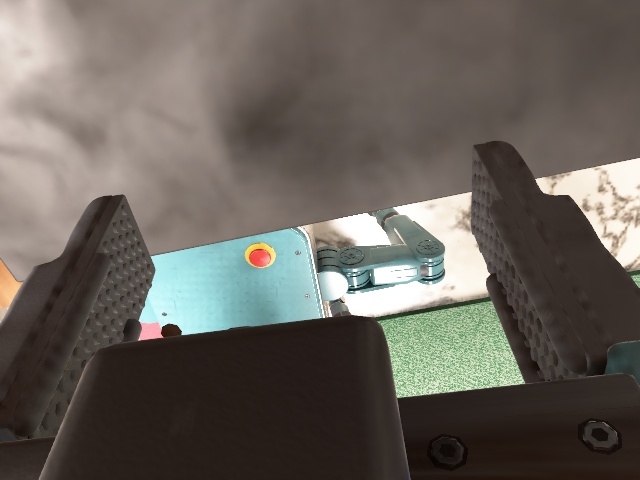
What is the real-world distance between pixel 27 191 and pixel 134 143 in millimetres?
48

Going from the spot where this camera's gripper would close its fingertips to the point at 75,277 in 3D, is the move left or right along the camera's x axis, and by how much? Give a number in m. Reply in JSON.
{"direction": "left", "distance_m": 0.050}

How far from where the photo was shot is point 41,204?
0.697 ft

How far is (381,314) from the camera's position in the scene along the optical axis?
1301 millimetres

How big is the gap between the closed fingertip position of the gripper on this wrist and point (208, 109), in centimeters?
6.0

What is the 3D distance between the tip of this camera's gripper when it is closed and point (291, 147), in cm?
5.0

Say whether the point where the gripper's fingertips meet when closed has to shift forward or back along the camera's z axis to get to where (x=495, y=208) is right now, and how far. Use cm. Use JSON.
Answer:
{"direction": "back", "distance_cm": 3.5}

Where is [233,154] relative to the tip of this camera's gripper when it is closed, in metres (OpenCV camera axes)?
(-0.027, -0.023, 0.044)

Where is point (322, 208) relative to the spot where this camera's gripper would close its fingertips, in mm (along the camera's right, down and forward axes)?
(6, -4, 59)

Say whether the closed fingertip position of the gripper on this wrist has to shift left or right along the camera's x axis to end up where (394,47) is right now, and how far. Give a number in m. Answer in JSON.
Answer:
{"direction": "right", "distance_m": 0.029}

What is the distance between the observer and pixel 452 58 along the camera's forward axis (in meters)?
0.183

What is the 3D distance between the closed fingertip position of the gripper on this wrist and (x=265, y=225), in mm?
65

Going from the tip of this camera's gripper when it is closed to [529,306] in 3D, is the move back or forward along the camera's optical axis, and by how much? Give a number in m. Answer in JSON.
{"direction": "back", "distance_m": 0.046}

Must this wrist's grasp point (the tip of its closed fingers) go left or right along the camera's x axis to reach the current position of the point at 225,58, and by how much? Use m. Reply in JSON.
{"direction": "left", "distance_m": 0.026}

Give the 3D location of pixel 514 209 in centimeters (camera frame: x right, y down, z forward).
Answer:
(4.2, -0.7, 12.0)

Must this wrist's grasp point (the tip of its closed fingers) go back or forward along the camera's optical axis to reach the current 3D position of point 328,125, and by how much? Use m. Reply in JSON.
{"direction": "forward", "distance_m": 0.038}

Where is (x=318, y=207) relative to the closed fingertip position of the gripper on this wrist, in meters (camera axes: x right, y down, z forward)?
(0.004, -0.004, 0.058)

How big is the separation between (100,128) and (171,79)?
33 mm

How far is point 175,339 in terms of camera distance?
0.057 m

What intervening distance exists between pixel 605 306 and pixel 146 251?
0.122 meters
